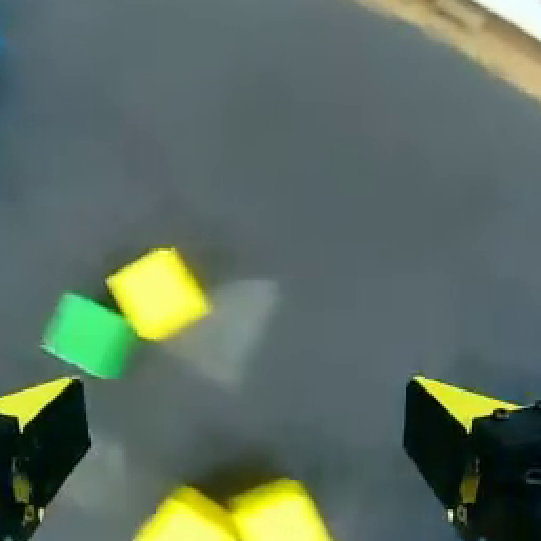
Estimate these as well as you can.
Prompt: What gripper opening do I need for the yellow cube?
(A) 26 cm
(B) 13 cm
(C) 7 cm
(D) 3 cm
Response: D

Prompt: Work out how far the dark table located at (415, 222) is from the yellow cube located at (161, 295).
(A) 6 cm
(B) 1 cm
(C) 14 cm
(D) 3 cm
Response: C

